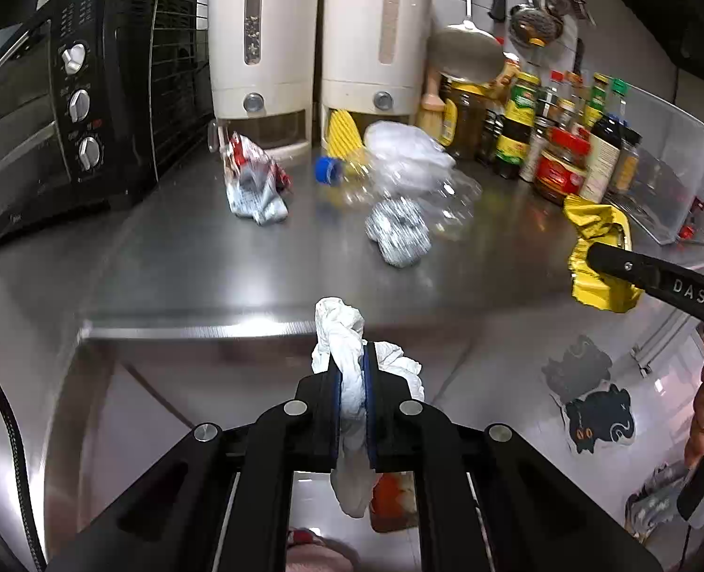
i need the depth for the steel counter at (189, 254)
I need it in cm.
22.2 cm
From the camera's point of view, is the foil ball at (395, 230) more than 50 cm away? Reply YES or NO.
NO
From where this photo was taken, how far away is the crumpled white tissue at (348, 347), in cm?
11.0 cm
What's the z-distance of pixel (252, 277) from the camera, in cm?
20.7 cm
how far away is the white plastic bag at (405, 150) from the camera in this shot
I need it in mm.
285 mm
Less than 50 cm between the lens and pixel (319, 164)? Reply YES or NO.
YES
